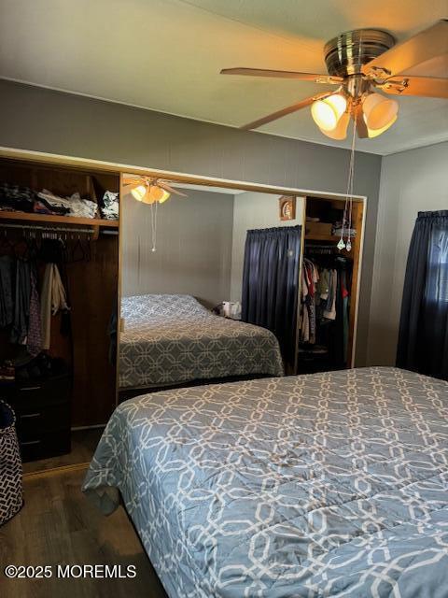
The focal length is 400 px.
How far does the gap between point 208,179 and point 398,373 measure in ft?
6.51

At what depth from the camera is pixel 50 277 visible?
9.65 ft

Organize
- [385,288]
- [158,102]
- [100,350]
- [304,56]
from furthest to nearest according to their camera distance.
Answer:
1. [385,288]
2. [100,350]
3. [158,102]
4. [304,56]

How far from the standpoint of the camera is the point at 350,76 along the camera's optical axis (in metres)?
1.82

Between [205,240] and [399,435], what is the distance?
2335 millimetres

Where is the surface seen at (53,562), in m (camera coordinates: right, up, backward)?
(-0.81, -1.25, -1.91)

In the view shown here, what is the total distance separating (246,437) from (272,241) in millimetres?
2401

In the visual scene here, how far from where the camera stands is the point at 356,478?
4.50 ft

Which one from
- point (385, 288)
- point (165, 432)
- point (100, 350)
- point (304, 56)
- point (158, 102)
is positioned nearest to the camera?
point (165, 432)

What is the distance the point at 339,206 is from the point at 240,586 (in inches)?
140

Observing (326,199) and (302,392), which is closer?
(302,392)

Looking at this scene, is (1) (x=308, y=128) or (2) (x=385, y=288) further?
(2) (x=385, y=288)

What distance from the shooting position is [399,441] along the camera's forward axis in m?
1.66

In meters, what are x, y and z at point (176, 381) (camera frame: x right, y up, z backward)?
(-0.39, -0.69, -3.33)

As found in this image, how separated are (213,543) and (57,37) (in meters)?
2.27

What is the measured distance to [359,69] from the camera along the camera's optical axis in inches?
71.2

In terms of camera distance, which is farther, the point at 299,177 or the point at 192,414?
the point at 299,177

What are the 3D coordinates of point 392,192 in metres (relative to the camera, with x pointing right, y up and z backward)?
(1.62, 1.03, -3.84)

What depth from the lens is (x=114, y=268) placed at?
3250 mm

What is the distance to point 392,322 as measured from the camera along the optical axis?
3.88m

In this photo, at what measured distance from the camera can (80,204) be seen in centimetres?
289

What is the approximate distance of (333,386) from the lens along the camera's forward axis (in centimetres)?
231

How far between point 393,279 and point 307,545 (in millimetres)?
3271
